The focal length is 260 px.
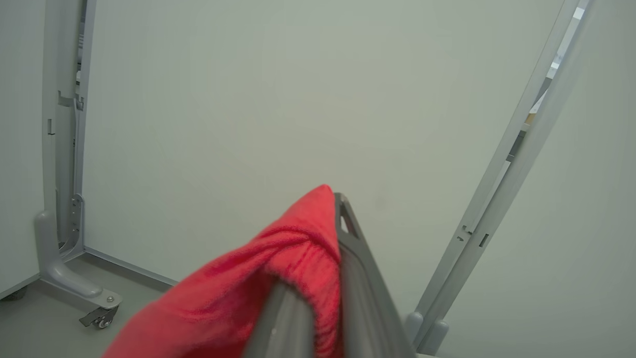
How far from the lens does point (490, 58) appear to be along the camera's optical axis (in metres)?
0.487

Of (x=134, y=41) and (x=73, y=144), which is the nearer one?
(x=134, y=41)

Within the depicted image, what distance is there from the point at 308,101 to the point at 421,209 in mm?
354

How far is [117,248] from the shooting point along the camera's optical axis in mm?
712

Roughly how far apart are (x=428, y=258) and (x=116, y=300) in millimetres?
771

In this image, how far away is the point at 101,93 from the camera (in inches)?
23.60

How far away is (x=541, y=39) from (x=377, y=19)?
1.052 feet

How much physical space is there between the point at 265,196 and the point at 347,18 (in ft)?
1.391

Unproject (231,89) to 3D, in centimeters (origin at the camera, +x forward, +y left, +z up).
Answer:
(56.0, 19.2, 19.8)

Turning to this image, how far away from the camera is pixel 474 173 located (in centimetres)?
55.4

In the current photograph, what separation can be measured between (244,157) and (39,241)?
0.517m

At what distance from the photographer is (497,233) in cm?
57.8

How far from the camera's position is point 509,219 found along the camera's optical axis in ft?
1.858

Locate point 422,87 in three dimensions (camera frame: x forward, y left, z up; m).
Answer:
(0.516, -0.216, 0.187)

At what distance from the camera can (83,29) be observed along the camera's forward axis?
0.545 metres

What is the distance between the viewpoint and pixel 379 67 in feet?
1.683

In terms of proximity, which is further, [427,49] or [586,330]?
[586,330]

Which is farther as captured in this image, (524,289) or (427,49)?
(524,289)

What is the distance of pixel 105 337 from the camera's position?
583 millimetres

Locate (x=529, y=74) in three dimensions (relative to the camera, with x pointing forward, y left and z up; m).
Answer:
(0.488, -0.422, 0.208)

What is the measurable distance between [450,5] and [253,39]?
39.2cm
